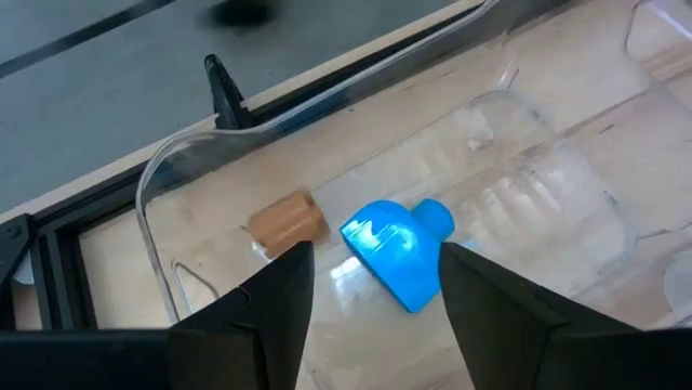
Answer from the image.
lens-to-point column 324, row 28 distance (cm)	137
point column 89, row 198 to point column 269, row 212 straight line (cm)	14
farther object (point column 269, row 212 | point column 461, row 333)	point column 269, row 212
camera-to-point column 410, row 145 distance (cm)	26
